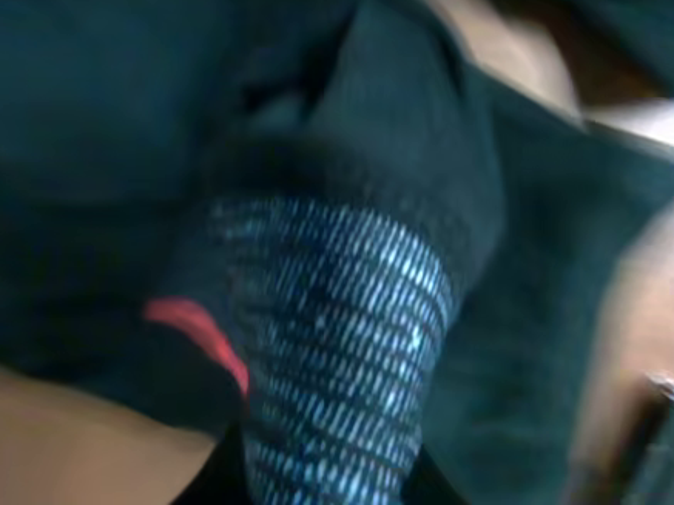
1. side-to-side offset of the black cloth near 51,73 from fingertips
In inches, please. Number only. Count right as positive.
-4.8
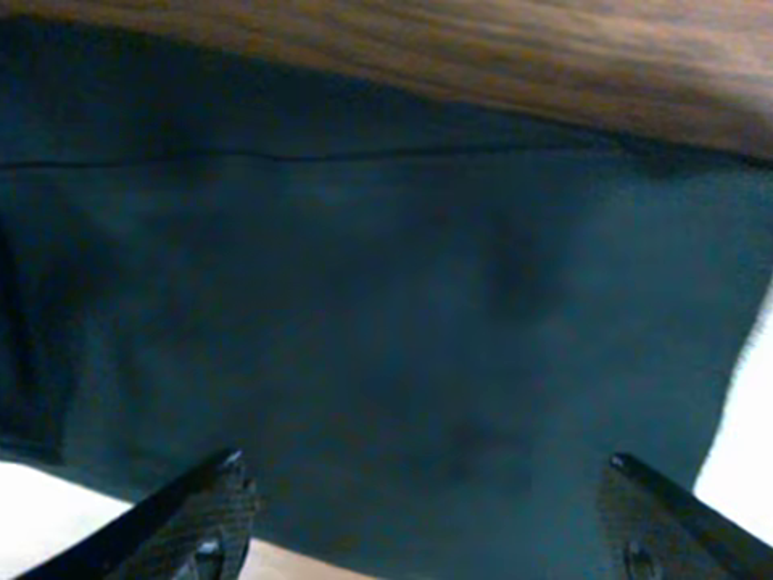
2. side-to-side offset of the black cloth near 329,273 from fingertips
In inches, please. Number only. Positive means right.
-1.2
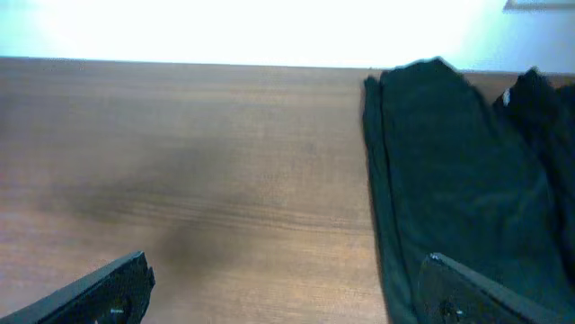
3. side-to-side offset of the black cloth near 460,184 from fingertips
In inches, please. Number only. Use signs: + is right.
9.9
